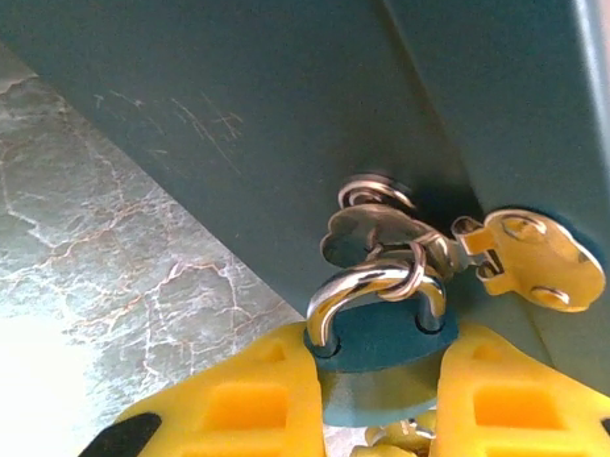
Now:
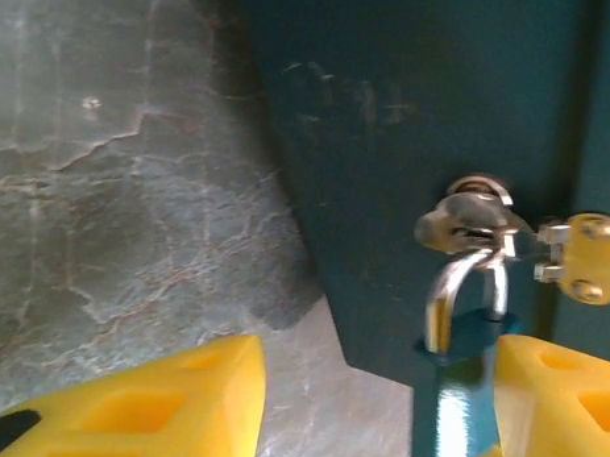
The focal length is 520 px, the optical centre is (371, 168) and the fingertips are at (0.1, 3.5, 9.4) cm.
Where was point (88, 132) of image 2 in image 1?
[4, 71]
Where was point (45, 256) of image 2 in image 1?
out of view
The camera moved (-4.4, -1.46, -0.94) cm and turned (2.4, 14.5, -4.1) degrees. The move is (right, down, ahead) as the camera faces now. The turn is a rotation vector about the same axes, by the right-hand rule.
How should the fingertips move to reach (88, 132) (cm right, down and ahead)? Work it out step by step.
Same point in image 1: (4, 71)
Lens distortion: small
Without the rotation = (4, 71) rotated by (-2.4, -14.5, 4.1) degrees = (-227, 34)
Disparity in x = -227 − 88 = -315 px
Pixels from centre = -227 − 371 = -598 px
Depth = (focal length × move right − pixels from centre × move ahead) ÷ disparity = (520 × (-4.4) − (-598) × (-0.94)) ÷ (-315) = (-2288 − 562.12) ÷ (-315) = -2850.12 ÷ (-315) = 9.0 cm
Right of the camera = (x − centre x) × depth ÷ focal length = (88 − 371) × 9.0 ÷ 520 = -4.9 cm
Down from the camera = (y − centre y) × depth ÷ focal length = (132 − 168) × 9.0 ÷ 520 = -0.6 cm
Offset = (right, down, depth) − fingertips = (-4.9, -0.6, 9.0) − (0.1, 3.5, 9.4) = (-5.0, -4.1, -0.4) cm
Would closing now pinch that exact spot? no
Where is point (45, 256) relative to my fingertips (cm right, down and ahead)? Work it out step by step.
Same point in image 1: out of view, so can't triangulate
Depth ≈ 8.7 cm
Right of the camera = (x − centre x) × depth ÷ focal length = (45 − 371) × 8.7 ÷ 520 = -5.5 cm
Down from the camera = (y − centre y) × depth ÷ focal length = (256 − 168) × 8.7 ÷ 520 = 1.5 cm
Offset = (right, down, depth) − fingertips = (-5.5, 1.5, 8.7) − (0.1, 3.5, 9.4) = (-5.6, -2.0, -0.7) cm
Would closing now pinch that exact spot? no
